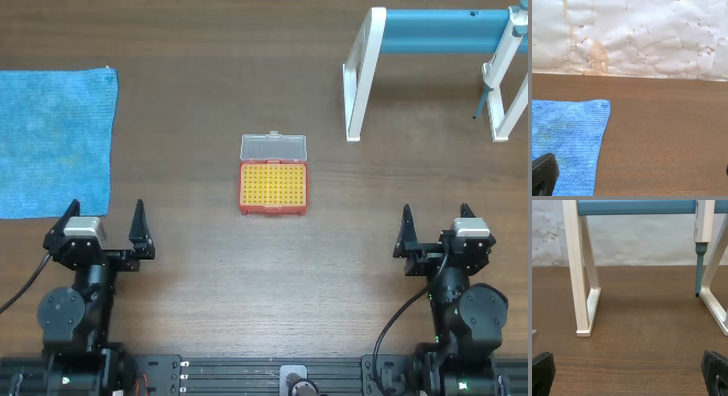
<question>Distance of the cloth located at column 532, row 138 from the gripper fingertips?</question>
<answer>31.5cm.</answer>
